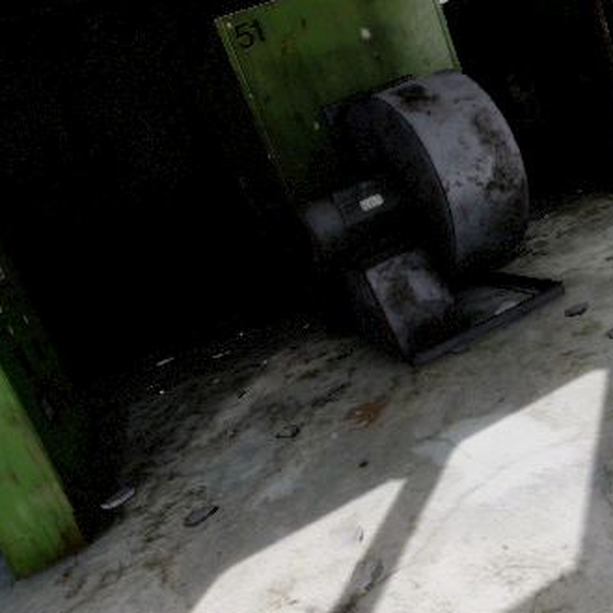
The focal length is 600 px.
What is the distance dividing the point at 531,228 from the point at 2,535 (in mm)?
5847

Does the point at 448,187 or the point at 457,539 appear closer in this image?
the point at 457,539

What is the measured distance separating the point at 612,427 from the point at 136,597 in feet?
7.99

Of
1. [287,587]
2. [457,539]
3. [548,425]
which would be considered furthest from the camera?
[548,425]

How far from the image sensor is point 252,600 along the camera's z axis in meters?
2.66

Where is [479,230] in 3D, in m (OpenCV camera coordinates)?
(1.26, -0.56, 4.18)

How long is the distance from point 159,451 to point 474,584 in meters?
3.09

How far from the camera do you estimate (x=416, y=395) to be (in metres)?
3.88

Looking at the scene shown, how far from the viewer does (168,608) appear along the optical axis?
2.85 metres

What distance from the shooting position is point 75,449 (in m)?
4.17

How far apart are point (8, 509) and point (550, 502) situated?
3002 mm

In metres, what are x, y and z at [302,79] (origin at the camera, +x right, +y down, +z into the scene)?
(-0.01, -2.00, 5.14)

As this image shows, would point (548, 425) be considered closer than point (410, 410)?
Yes

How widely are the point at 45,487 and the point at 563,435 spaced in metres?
2.92

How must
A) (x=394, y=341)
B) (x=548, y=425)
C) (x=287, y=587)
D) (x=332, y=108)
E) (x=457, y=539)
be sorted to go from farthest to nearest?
1. (x=332, y=108)
2. (x=394, y=341)
3. (x=548, y=425)
4. (x=287, y=587)
5. (x=457, y=539)

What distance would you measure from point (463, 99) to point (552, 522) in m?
2.94

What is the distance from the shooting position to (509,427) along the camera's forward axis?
3093 millimetres

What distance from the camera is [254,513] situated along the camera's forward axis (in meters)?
3.33

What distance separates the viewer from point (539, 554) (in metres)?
2.22

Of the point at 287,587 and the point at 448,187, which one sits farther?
the point at 448,187

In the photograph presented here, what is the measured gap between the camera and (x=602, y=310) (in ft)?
13.0

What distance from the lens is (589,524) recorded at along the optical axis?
225cm

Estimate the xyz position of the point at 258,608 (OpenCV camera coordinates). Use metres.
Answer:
(-0.19, 1.27, 2.59)
